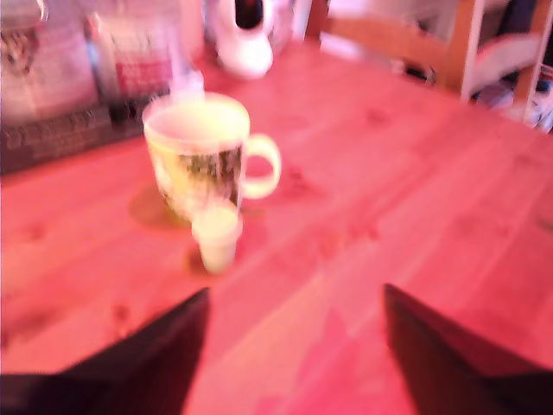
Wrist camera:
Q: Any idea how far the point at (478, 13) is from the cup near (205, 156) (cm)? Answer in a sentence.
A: distance from the point at (478, 13) to the cup near (205, 156) is roughly 51.3 cm
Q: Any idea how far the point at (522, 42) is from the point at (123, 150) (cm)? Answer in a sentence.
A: distance from the point at (522, 42) to the point at (123, 150) is roughly 74.2 cm
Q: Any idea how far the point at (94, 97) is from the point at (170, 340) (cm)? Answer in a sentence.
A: distance from the point at (94, 97) to the point at (170, 340) is roughly 36.0 cm
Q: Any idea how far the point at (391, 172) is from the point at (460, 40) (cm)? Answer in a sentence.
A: distance from the point at (391, 172) to the point at (460, 40) is roughly 32.2 cm
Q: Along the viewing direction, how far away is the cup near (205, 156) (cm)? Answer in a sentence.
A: The cup near (205, 156) appears at a camera distance of 28.6 cm.
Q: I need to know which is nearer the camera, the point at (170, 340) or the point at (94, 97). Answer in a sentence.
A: In this photo, of the point at (170, 340) and the point at (94, 97), the one closer to the camera is the point at (170, 340).
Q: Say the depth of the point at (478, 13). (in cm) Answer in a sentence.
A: The point at (478, 13) appears at a camera distance of 57.3 cm.
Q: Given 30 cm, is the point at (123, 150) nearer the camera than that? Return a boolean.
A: False
